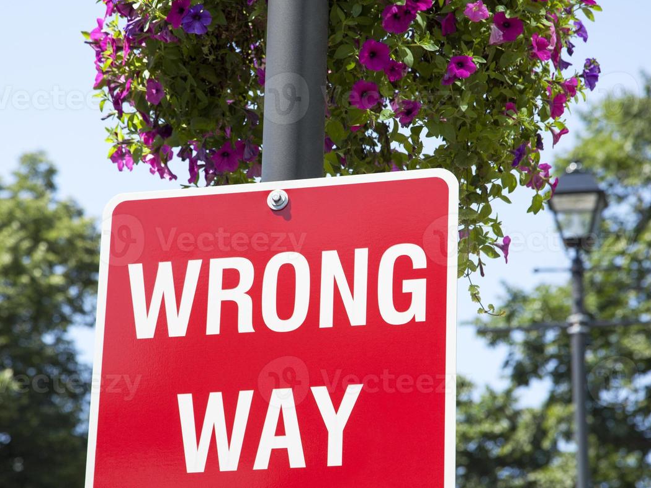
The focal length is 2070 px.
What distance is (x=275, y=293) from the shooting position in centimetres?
403

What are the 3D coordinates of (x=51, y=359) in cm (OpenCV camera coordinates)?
(-632, 267, 4783)

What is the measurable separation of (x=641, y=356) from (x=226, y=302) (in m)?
41.1

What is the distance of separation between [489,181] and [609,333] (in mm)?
40656

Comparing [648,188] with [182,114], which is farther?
[648,188]

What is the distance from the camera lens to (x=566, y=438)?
42857mm

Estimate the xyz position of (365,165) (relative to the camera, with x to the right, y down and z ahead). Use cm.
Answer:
(12, -23, 603)

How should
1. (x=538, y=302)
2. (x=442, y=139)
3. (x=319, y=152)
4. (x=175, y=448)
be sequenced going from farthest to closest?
(x=538, y=302) > (x=442, y=139) > (x=319, y=152) > (x=175, y=448)

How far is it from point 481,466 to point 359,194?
4144 centimetres

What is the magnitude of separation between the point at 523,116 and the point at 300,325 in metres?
1.87

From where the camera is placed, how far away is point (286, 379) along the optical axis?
3.87 metres

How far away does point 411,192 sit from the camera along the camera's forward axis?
4.07m

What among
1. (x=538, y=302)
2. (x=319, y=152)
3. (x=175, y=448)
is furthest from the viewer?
(x=538, y=302)

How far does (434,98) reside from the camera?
5441 mm

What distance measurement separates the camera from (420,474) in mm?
3611

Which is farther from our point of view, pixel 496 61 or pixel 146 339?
pixel 496 61

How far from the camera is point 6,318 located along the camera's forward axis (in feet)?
152

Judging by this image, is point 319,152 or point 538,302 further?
point 538,302

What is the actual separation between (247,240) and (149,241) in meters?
0.24

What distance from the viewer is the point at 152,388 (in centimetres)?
401

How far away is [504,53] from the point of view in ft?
17.7

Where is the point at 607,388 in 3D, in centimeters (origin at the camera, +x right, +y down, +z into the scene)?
(615, 315, 4529)

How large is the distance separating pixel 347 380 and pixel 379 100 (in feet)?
6.35
